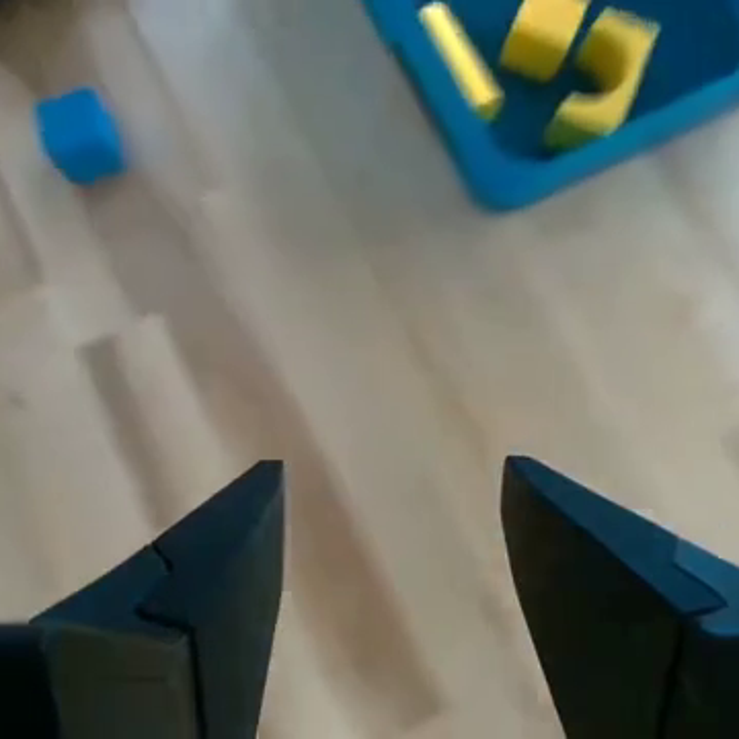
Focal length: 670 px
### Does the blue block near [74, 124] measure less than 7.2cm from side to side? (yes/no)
yes

